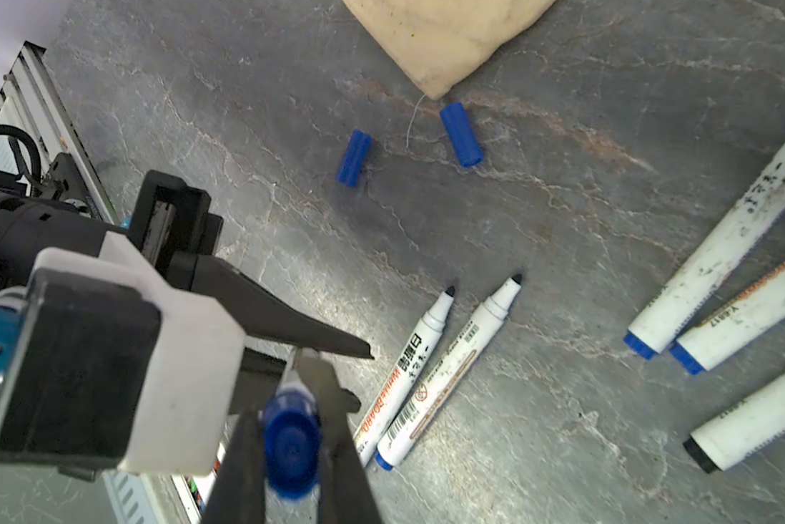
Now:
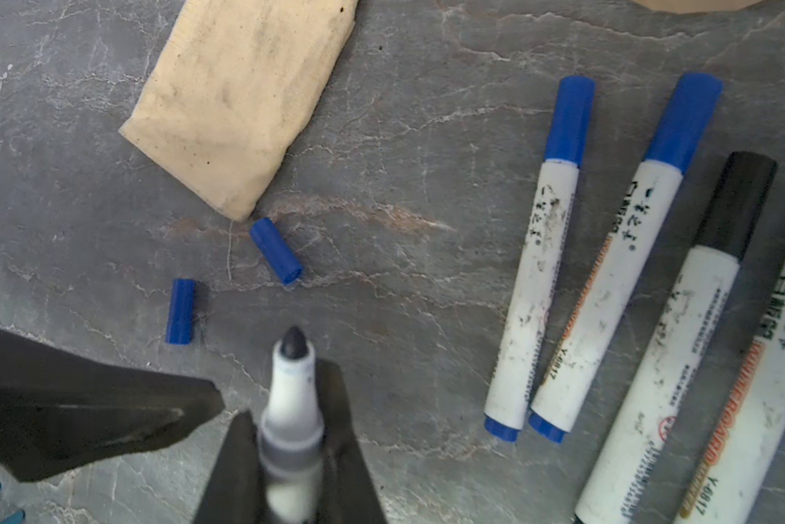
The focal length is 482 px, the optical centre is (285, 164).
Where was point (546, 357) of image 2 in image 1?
[710, 308]
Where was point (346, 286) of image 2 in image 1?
[521, 187]
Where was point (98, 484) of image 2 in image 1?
[248, 265]
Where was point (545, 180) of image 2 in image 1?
out of view
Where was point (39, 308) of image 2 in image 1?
[217, 116]
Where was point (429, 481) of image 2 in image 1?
[548, 361]
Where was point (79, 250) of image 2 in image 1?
[262, 78]
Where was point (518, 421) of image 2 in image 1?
[660, 347]
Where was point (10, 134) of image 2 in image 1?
out of view
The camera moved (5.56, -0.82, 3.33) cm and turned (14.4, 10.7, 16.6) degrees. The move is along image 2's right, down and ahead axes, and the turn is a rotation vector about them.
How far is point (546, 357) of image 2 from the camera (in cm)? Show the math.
In image 1: (710, 308)
Lens distortion: small, but non-square pixels can throw off triangulation
Depth ≈ 19.1 cm
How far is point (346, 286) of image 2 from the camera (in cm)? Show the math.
In image 1: (521, 187)
Lens distortion: small
Without the rotation = (521, 187) rotated by (-14.4, -10.7, -16.6) degrees = (437, 251)
Disparity in x = 437 − 346 = 91 px
Pixels from centre = 437 − 285 = 152 px
Depth = (focal length × move right − pixels from centre × move ahead) / disparity = (482 × 5.56 − 152 × 3.33) / 91 = (2679.92 − 506.16) / 91 = 2173.76 / 91 = 23.9 cm
